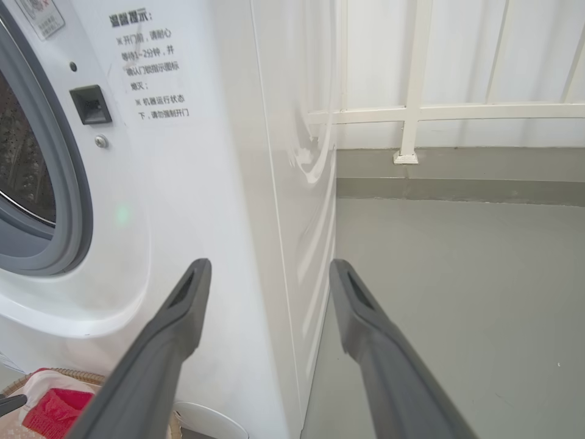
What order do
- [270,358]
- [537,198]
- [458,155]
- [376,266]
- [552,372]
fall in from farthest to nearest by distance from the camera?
[458,155]
[537,198]
[376,266]
[552,372]
[270,358]

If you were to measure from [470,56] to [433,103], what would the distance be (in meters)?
0.16

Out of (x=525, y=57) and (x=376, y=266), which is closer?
(x=376, y=266)

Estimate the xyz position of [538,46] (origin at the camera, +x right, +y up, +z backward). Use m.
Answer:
(0.732, 0.517, -0.974)

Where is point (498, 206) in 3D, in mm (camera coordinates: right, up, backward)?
(605, 36, -946)

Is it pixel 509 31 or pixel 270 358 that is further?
pixel 509 31

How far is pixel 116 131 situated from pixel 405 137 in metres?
1.04

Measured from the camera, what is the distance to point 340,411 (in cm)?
45.1

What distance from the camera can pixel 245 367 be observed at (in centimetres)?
26.0

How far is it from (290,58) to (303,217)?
140mm

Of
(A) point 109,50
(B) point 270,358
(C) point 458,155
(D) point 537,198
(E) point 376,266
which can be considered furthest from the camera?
(C) point 458,155

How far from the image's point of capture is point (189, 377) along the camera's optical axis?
0.30 m

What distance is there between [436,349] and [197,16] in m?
0.60

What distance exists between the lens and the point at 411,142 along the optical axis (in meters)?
1.08

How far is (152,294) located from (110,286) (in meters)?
0.08

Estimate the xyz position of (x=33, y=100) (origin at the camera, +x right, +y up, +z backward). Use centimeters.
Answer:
(-16.8, 7.8, -18.0)

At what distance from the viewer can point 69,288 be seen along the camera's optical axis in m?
0.30

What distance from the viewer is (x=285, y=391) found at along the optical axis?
0.970ft

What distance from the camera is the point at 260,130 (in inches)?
6.95

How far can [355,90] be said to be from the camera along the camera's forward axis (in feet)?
3.77

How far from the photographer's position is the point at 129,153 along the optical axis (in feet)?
0.61

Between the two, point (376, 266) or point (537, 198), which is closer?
point (376, 266)

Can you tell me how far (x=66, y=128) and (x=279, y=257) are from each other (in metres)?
0.18
